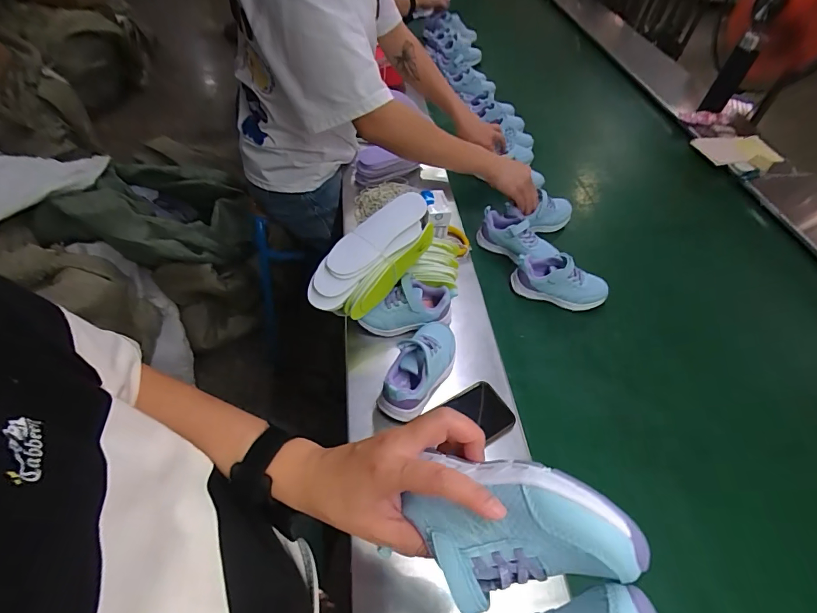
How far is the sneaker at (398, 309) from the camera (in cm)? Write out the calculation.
Opposite edges: (357, 319), (452, 298)
True size across the line of sight ~ 15.3 cm
Size in the image = sqrt((452 - 357)**2 + (319 - 298)**2) = 97 px
Focal length ~ 410 px
Depth = focal length * true size / size in the image = 410 * 15.3 / 97 = 64.7 cm
